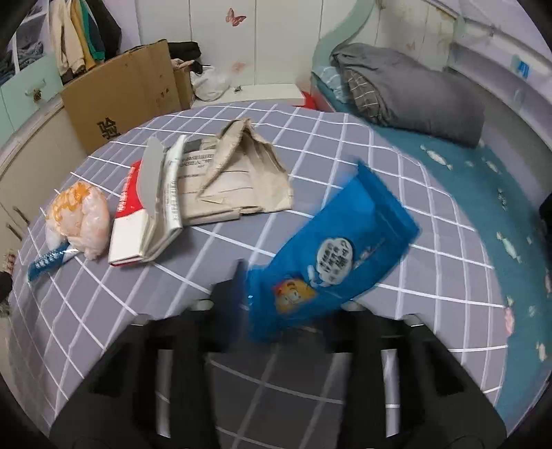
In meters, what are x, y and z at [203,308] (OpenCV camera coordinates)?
(-0.030, 0.039, 0.077)

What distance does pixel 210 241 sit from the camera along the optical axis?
0.141 m

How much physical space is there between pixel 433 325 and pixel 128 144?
0.371 m

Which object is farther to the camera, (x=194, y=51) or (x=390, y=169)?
(x=194, y=51)

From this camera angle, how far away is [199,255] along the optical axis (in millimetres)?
134

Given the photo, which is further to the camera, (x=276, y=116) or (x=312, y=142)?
(x=276, y=116)

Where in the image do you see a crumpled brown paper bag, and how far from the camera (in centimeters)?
(238, 172), 17.1 centimeters

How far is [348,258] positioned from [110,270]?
0.533 feet

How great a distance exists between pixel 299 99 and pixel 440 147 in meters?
0.780

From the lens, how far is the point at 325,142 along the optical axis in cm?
21.5

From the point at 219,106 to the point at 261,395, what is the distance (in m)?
0.331

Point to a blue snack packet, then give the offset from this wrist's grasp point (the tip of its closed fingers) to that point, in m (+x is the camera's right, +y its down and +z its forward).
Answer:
[331, 251], offset (0.020, -0.021, -0.048)

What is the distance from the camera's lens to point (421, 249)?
0.435 feet

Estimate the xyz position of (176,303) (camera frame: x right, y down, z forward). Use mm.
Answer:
(-62, 56, 112)

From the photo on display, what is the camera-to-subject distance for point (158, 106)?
68.0 centimetres

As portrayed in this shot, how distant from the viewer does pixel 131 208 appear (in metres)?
0.136

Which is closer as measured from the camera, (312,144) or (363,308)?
(363,308)

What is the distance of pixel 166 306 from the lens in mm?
110

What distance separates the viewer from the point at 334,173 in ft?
0.604
